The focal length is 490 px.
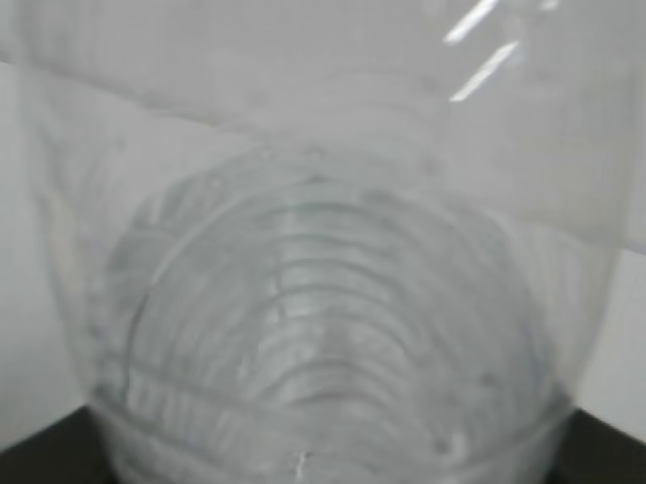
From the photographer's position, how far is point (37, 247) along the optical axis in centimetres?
37.3

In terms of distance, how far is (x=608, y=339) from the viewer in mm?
388

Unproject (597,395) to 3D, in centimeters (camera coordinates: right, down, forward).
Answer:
(18.8, 11.9, 34.6)

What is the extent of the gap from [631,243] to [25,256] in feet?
1.682

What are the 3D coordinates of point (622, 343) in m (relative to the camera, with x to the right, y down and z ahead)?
(0.230, 0.092, 0.387)

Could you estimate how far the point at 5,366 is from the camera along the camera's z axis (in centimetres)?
29.9

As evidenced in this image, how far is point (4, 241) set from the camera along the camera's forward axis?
0.372m

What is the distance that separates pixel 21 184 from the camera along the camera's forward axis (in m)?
0.421

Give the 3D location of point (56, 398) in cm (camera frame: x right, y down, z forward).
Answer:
(-15.6, 10.2, 29.0)

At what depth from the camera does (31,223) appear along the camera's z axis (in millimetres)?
390

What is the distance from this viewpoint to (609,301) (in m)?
0.417

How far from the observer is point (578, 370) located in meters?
0.354

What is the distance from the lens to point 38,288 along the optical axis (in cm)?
34.6
